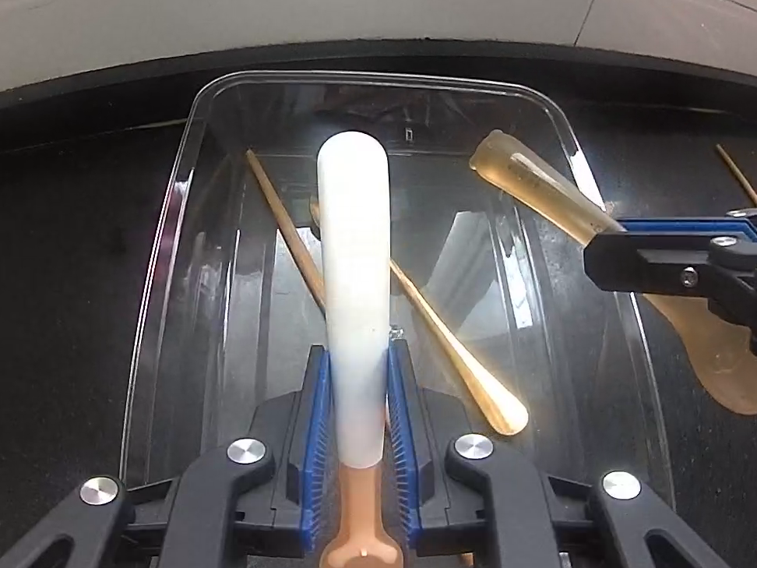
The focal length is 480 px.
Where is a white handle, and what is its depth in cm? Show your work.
Position in the image: (352, 167)
Edges: (351, 132), (365, 467)
Span in the image = sqrt((365 - 351)**2 + (467 - 132)**2) = 335 px
True span ~ 9.1 cm
Depth = focal length * true span / span in the image = 480 * 9.1 / 335 = 13.0 cm
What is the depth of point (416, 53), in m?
0.287
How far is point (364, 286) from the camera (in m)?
0.121
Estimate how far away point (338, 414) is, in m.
0.118
